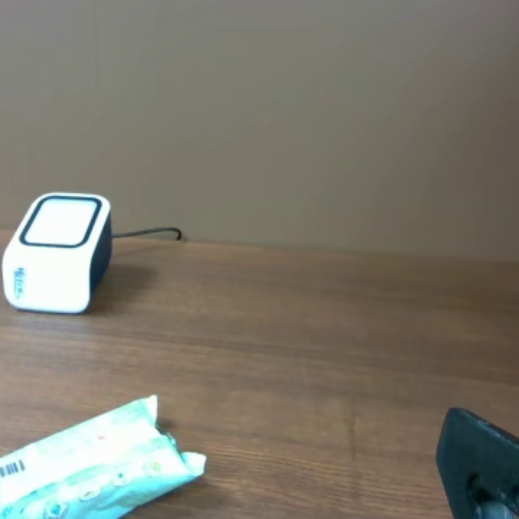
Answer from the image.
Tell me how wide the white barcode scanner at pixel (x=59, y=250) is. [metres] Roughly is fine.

0.10

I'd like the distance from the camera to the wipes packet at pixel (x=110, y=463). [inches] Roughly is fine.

10

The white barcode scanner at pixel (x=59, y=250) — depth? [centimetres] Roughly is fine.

45

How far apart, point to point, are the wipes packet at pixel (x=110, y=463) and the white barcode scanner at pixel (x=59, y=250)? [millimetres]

244

